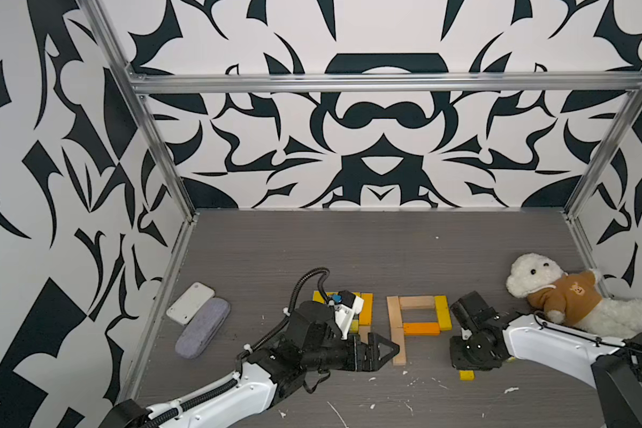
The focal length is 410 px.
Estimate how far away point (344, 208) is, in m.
1.278
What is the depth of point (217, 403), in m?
0.512
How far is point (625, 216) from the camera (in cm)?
104.6
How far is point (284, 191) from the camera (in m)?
1.225
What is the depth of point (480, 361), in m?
0.794
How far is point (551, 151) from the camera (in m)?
1.124
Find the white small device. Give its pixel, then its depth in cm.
(185, 309), 98.6 cm
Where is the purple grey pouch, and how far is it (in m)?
(196, 336), 0.934 m
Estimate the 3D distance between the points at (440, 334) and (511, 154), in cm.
55.4
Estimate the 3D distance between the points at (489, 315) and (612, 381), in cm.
29.5
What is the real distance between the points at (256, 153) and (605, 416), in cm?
98.5
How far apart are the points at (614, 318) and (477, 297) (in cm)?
40.2
